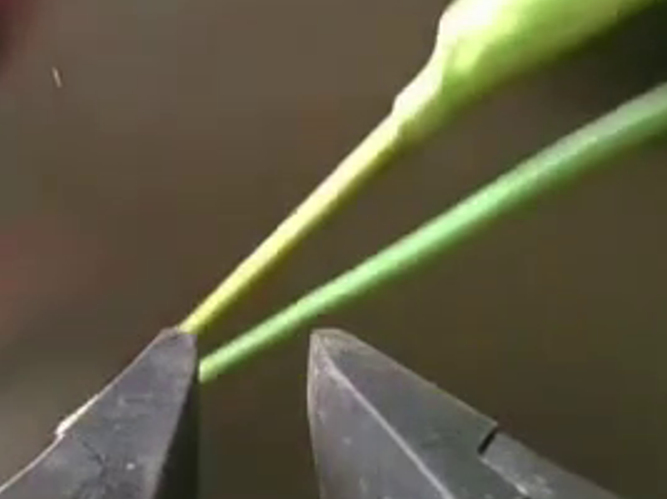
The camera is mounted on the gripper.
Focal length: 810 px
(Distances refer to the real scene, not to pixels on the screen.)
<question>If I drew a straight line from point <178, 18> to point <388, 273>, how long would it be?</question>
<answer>72mm.</answer>
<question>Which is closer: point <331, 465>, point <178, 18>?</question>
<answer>Point <331, 465>.</answer>
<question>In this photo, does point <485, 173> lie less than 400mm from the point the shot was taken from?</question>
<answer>Yep.</answer>
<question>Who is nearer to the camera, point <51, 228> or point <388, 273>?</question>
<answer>Point <388, 273>.</answer>
